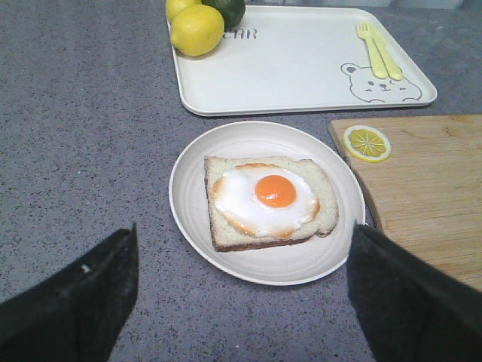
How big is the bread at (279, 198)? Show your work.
Real span: about 13.5 cm
Edge pixels: (208, 205), (334, 193)
Apparent span = sqrt((334 - 208)^2 + (205 - 193)^2) = 127 px
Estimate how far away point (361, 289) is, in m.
0.10
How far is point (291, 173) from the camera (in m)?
0.39
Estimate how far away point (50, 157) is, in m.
0.39
